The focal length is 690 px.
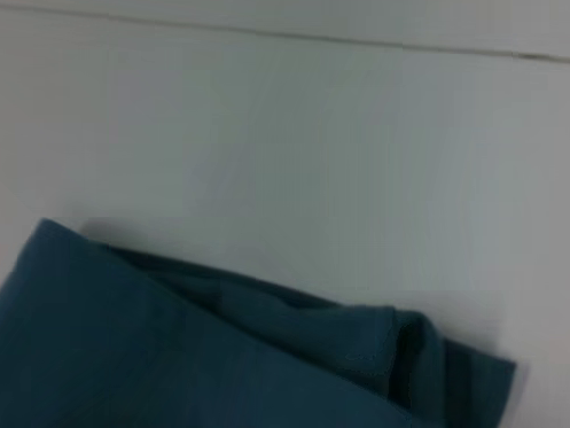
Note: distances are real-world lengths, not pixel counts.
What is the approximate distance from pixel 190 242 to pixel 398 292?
118 millimetres

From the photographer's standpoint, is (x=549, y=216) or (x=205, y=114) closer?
(x=549, y=216)

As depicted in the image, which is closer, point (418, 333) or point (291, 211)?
point (418, 333)

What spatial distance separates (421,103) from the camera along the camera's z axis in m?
0.368

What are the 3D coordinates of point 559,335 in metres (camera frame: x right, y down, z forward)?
(0.112, 0.049, 0.291)

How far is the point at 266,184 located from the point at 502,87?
0.131 metres

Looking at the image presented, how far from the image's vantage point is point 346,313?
0.319 m

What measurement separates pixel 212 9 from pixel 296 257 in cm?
20.0

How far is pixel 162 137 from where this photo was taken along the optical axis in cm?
42.1

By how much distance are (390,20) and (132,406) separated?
25.4cm

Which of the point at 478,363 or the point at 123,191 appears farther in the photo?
the point at 123,191

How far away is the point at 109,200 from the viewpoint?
41.2 centimetres

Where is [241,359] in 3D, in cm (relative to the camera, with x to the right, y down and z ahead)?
(-2.0, 6.8, 32.7)

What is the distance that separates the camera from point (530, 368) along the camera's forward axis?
0.289 meters

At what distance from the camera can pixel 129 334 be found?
13.75 inches

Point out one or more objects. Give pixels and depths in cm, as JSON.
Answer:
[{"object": "blue shirt", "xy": [177, 383], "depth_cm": 33.0}]

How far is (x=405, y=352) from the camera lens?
1.009 ft

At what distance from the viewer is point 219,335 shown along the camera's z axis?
334mm
